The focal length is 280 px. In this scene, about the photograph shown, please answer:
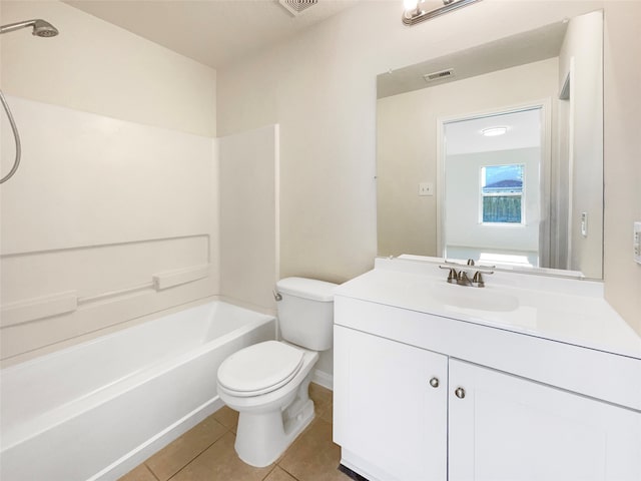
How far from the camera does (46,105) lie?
154cm

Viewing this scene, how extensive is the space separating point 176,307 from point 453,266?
6.61ft

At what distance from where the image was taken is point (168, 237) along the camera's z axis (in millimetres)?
2141

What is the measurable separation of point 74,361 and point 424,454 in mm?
1923

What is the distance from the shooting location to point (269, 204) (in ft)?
6.91

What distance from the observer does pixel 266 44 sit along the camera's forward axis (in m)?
2.03

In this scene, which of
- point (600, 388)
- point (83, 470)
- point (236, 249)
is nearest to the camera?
point (600, 388)

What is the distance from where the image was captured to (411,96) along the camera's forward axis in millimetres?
1519

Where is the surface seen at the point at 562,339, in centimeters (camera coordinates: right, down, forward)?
(68, 28, 79)

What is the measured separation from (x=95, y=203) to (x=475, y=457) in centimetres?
229

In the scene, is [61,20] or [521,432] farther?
[61,20]

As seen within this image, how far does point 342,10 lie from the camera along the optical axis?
1.67 meters

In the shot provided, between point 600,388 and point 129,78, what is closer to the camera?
point 600,388

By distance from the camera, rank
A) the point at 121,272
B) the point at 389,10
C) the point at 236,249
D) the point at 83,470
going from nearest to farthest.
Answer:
the point at 83,470 → the point at 389,10 → the point at 121,272 → the point at 236,249

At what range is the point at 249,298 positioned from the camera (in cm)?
229

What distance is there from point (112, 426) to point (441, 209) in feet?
6.12

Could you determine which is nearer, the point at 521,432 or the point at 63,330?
the point at 521,432

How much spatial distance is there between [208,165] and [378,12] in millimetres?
1652

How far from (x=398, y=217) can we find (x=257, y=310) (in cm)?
133

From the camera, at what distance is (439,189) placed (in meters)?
1.49

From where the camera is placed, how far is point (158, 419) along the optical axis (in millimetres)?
1420

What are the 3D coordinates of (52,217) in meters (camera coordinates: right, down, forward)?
(-1.51, -0.13, 1.59)

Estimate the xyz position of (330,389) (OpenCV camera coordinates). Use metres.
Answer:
(0.06, 1.00, 1.89)
